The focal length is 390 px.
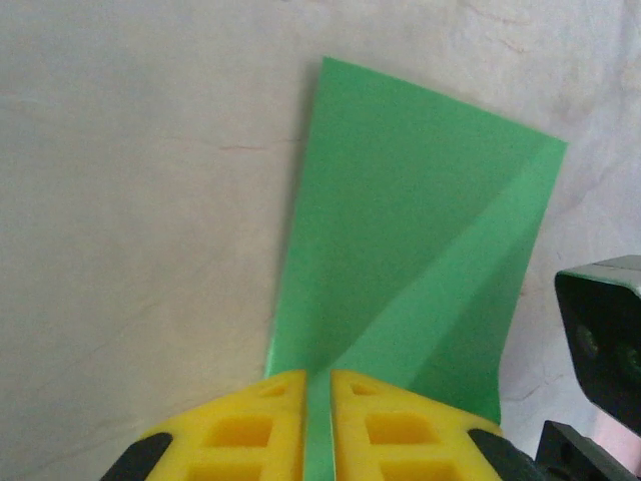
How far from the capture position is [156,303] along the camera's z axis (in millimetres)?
74

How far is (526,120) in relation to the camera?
0.12 m

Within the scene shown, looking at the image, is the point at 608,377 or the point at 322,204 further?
the point at 608,377

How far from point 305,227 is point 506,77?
0.239 ft

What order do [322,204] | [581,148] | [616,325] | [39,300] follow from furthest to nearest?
[581,148] → [616,325] → [322,204] → [39,300]

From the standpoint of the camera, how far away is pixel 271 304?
0.09 metres

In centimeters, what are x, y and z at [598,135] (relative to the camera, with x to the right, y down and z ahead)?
(10.3, -3.8, 14.1)

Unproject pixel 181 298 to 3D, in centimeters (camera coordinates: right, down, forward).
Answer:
(-2.6, 1.1, 7.6)

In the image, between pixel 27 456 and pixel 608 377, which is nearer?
pixel 27 456

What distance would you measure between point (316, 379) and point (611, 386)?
0.298ft

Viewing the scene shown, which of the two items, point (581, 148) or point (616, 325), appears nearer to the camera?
point (616, 325)

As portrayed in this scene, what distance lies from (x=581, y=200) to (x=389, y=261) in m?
0.10

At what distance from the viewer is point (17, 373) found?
0.07 metres

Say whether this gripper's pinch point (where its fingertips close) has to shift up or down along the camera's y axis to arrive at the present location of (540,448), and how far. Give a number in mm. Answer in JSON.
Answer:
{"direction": "down", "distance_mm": 42}

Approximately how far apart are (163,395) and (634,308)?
11.5 centimetres

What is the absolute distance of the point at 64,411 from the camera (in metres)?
0.07

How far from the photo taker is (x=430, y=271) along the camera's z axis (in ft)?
0.36

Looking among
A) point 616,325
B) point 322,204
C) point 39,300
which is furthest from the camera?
point 616,325

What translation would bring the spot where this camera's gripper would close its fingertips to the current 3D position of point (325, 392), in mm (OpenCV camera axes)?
(2, 4, 9)

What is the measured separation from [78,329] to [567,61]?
0.15 m

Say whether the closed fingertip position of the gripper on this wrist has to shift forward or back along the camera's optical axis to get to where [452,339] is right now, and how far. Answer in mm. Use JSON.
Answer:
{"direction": "forward", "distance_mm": 31}

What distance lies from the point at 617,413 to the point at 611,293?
1.60 inches

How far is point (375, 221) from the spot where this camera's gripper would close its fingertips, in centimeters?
4.2

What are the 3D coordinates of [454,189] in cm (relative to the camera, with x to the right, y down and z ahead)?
(3.8, -1.4, 10.6)

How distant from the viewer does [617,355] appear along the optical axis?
110mm

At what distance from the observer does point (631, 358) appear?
106mm

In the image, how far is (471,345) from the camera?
5.15 inches
